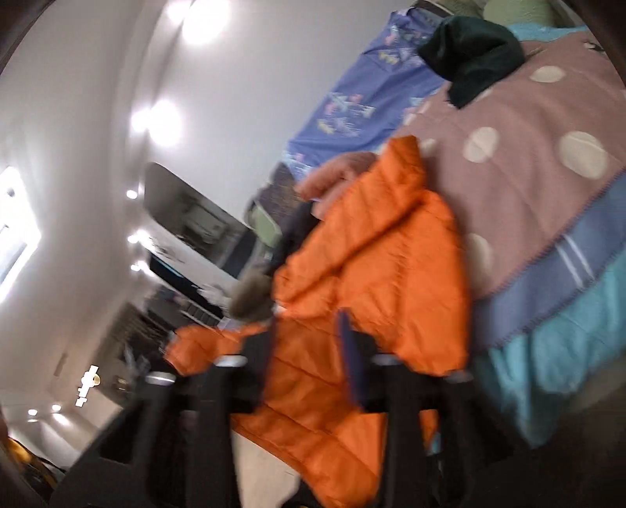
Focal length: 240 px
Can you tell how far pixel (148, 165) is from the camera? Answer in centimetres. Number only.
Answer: 216.0
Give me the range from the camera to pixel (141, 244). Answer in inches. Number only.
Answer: 136.2
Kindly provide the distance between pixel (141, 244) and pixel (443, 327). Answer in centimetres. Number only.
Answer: 449.0
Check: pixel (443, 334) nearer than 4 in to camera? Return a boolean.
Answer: false
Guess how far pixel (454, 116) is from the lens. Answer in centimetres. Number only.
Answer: 40.0
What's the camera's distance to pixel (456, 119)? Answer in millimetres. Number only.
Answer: 382
